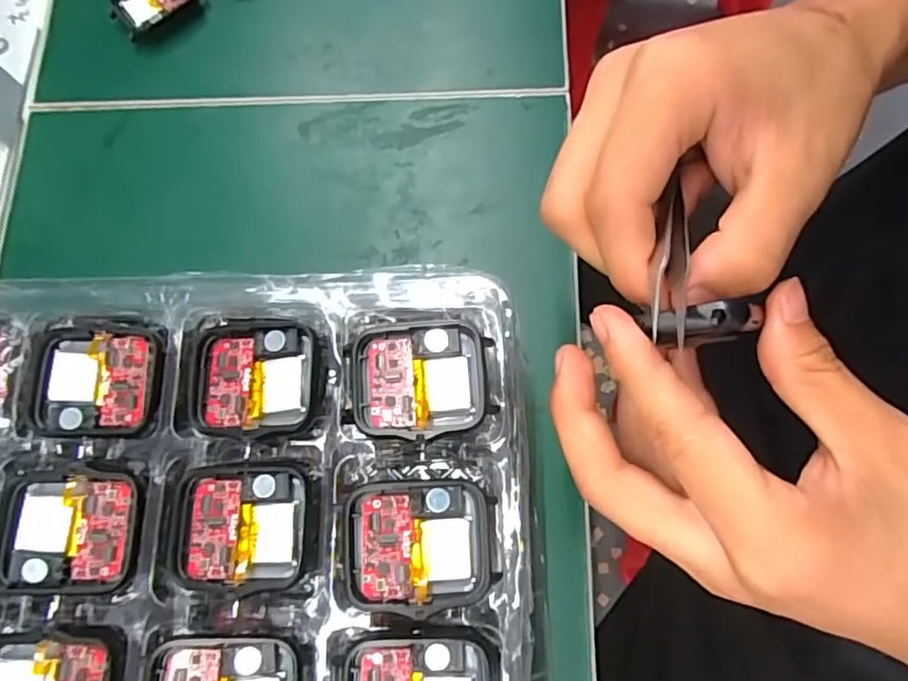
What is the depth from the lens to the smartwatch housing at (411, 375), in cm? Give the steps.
Opposite edges: (352, 381), (486, 381)
True size across the view: about 4.4 cm
Apparent size = 486 - 352 = 134 px
Focal length: about 600 px
Distance = focal length * true size / apparent size = 600 * 4.4 / 134 = 19.7 cm
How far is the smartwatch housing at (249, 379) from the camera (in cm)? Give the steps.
Opposite edges: (199, 379), (313, 379)
True size across the view: about 3.8 cm
Apparent size = 313 - 199 = 114 px
Distance = focal length * true size / apparent size = 600 * 3.8 / 114 = 20.0 cm
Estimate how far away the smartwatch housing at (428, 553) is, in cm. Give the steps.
Opposite edges: (347, 545), (490, 545)
True size across the view: about 4.3 cm
Apparent size = 490 - 347 = 143 px
Distance = focal length * true size / apparent size = 600 * 4.3 / 143 = 18.0 cm
